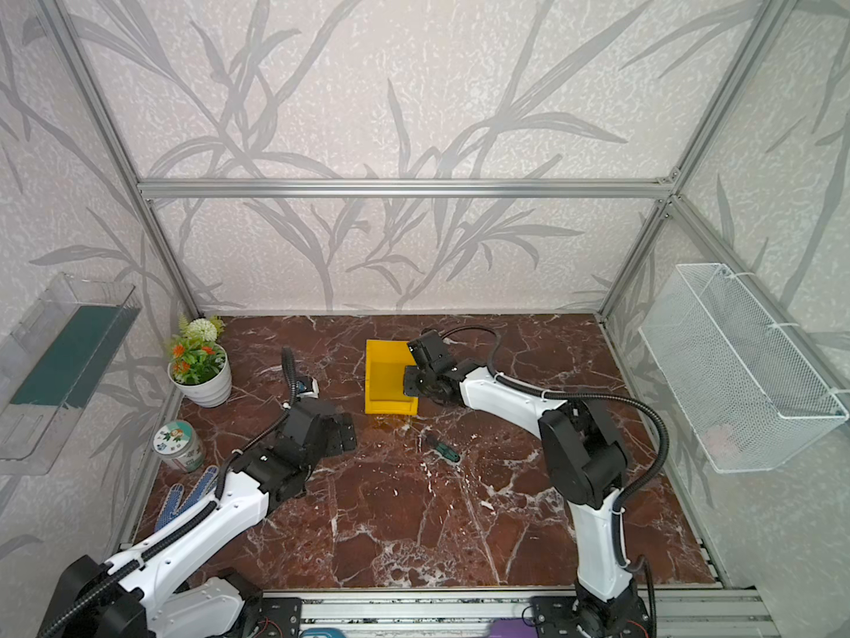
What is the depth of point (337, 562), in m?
0.821
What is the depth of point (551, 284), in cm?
121.8
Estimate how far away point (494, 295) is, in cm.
124.5
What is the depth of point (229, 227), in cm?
105.9
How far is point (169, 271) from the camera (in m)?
1.110
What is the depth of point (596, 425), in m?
0.560
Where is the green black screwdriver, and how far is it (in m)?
(449, 450), 0.943 m
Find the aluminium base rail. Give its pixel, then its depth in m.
(346, 630), 0.749 m
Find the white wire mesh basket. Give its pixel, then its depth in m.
(769, 413), 0.616 m
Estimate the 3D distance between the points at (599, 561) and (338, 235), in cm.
86.6
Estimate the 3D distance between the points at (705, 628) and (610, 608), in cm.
27.8
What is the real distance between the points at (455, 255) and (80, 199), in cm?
83.0
